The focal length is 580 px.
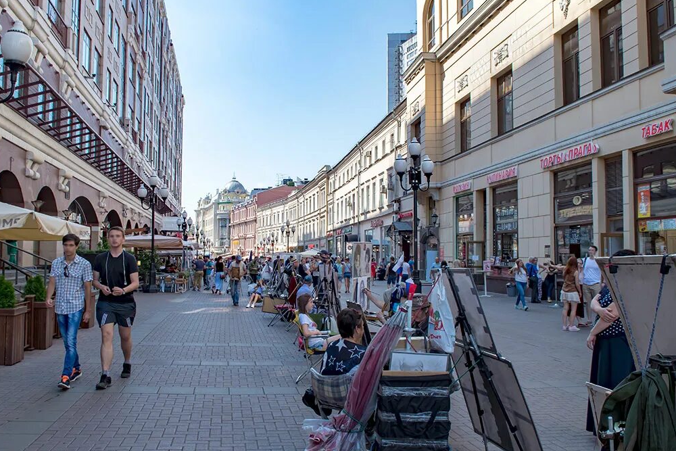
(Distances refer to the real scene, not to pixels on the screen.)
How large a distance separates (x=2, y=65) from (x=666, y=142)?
58.3ft

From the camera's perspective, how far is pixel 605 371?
4.97 metres

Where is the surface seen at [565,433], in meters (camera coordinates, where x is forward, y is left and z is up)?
(5.55, -2.16, -1.98)

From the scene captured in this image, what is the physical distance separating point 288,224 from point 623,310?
6128cm

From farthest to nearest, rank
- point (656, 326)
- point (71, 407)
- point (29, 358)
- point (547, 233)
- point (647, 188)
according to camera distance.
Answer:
point (547, 233) → point (647, 188) → point (29, 358) → point (71, 407) → point (656, 326)

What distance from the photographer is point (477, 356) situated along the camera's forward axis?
4.53 meters

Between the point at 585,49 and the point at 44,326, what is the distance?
56.9 ft

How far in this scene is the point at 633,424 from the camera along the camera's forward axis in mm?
2918

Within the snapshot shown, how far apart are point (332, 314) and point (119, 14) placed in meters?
28.1

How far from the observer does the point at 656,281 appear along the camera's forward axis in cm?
315

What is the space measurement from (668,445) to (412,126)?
32106 mm

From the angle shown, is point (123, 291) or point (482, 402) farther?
point (123, 291)

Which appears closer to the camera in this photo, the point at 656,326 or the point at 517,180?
the point at 656,326

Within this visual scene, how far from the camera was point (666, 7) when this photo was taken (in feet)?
50.9

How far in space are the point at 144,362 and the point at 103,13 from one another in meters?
24.7

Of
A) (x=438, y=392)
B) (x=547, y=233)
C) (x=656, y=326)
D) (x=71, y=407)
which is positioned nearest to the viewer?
(x=656, y=326)

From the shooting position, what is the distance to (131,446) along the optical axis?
487 centimetres

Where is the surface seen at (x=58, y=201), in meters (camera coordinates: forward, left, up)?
(20.59, 10.10, 0.85)

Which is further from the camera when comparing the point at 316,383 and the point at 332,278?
the point at 332,278

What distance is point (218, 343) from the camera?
1104cm

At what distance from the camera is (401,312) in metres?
4.28

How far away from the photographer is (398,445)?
4098 millimetres

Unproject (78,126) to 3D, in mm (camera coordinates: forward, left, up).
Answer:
(21069, 9579, 3644)
